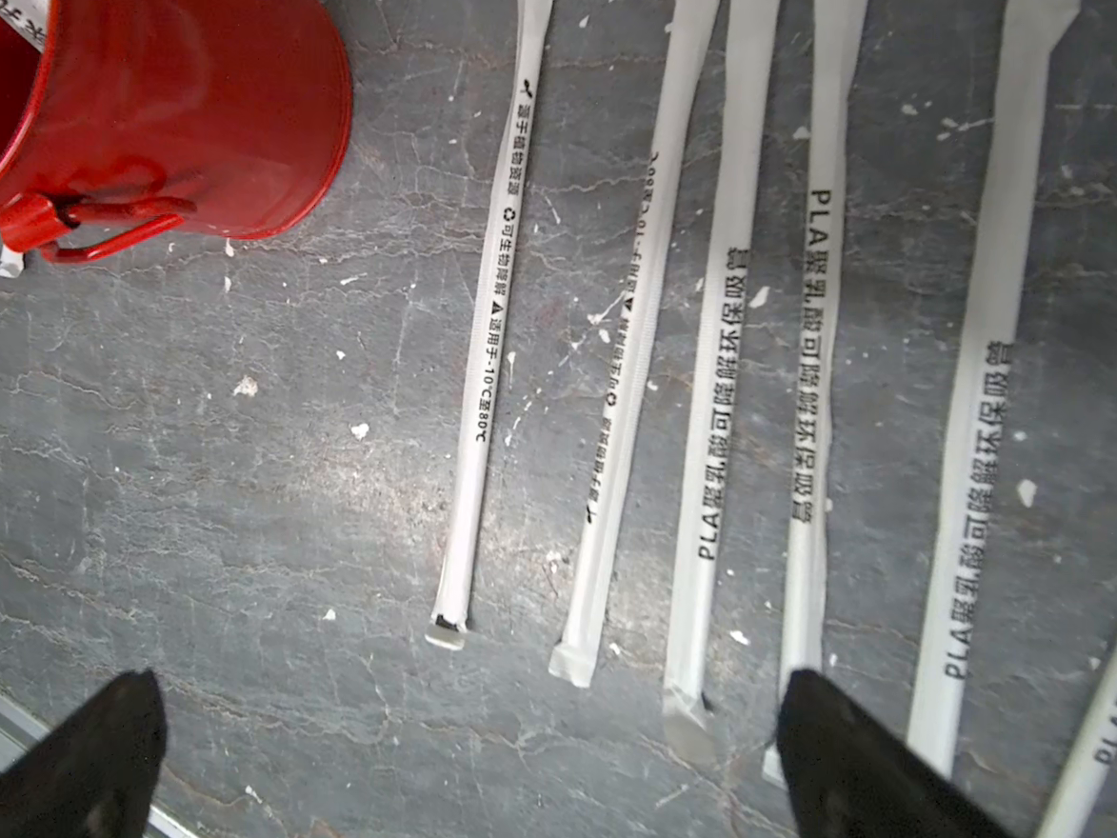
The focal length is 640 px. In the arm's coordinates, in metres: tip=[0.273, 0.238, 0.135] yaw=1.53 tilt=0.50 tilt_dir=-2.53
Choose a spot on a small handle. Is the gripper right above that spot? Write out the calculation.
Small handle: pixel (161, 210)
Going straight down, the gripper lands at: (597, 477)
Error right in the picture ≈ -0.104 m
Error up in the picture ≈ 0.075 m
Picture right, in the arm's axes = (cos(yaw), sin(yaw)) = (cos(1.53), sin(1.53)) = (0.041, 0.999)
Picture up, in the arm's axes = (-sin(yaw), cos(yaw)) = (-0.999, 0.041)
Move = error right × picture right + error up × picture up = -0.104 × (0.041, 0.999) + 0.075 × (-0.999, 0.041) = (-0.079, -0.101) m
Goal = tip + move = (0.273, 0.238) + (-0.079, -0.101) = (0.194, 0.137) m
Distance to move = √((-0.079)² + (-0.101)²) = 0.128 m
Lined up (within 0.02 m)? 0.128 ≥ 0.02, so no
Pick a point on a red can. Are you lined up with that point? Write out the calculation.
Red can: pixel (173, 119)
Going straight down, the gripper lands at: (597, 477)
Error right in the picture ≈ -0.095 m
Error up in the picture ≈ 0.094 m
Picture right, in the arm's axes = (cos(yaw), sin(yaw)) = (cos(1.53), sin(1.53)) = (0.041, 0.999)
Picture up, in the arm's axes = (-sin(yaw), cos(yaw)) = (-0.999, 0.041)
Move = error right × picture right + error up × picture up = -0.095 × (0.041, 0.999) + 0.094 × (-0.999, 0.041) = (-0.098, -0.091) m
Goal = tip + move = (0.273, 0.238) + (-0.098, -0.091) = (0.175, 0.147) m
Distance to move = √((-0.098)² + (-0.091)²) = 0.134 m
Lined up (within 0.02 m)? 0.134 ≥ 0.02, so no
